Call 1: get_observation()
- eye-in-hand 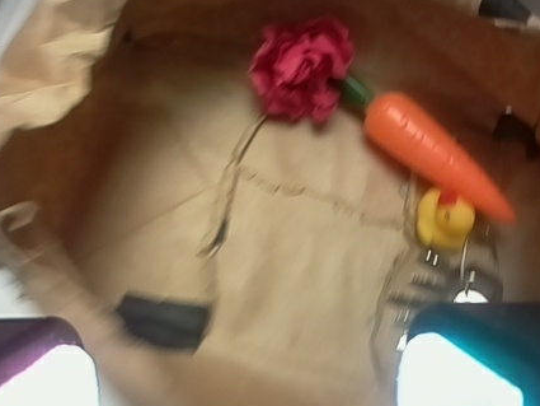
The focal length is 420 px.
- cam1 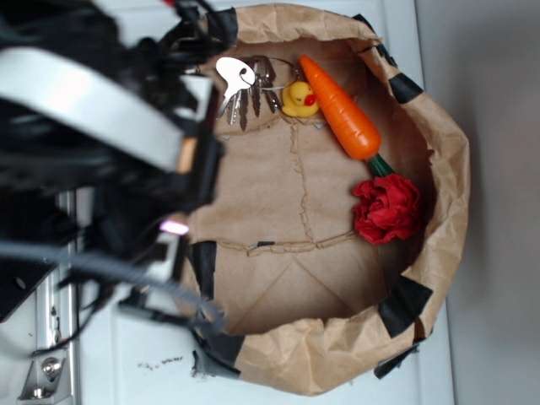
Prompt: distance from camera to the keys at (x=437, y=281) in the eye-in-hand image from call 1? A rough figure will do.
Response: 9 inches.

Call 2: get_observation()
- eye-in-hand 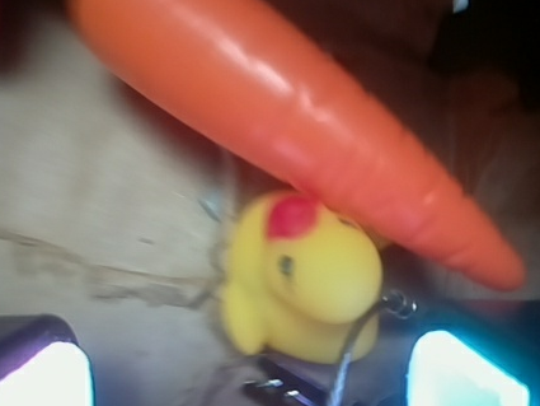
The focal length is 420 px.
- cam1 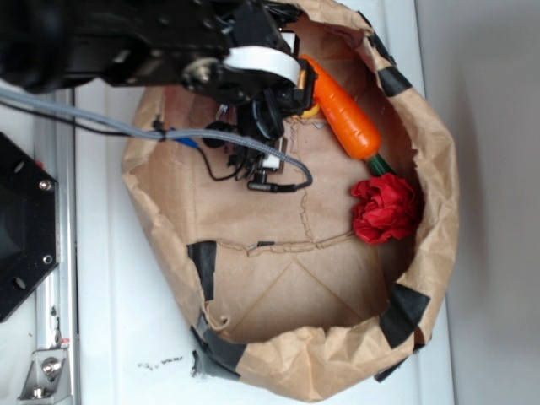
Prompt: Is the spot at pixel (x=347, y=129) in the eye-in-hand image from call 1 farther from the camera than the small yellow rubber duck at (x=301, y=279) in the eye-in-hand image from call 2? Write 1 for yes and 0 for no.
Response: 1

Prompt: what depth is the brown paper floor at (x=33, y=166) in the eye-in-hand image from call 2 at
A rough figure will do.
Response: 3 inches.

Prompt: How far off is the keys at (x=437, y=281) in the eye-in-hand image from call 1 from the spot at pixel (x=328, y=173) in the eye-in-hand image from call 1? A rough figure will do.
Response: 3 inches.

